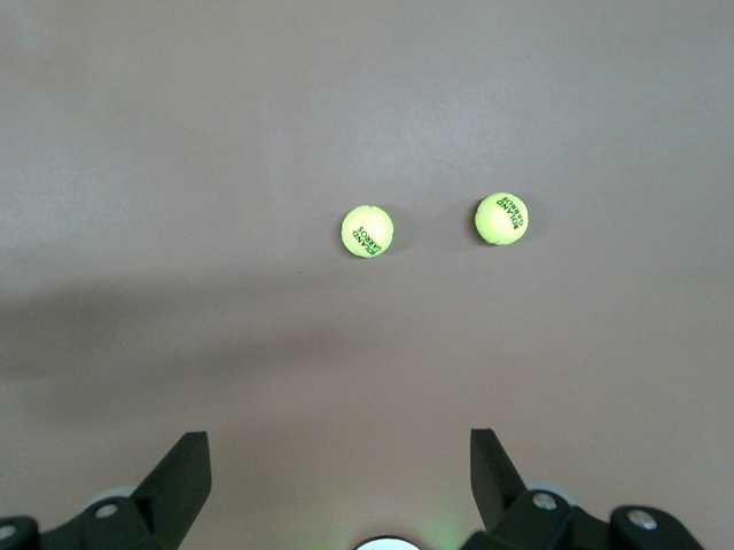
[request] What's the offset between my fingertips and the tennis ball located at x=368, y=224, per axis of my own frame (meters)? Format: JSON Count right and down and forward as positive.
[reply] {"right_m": 0.014, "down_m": -0.080, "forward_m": 0.412}
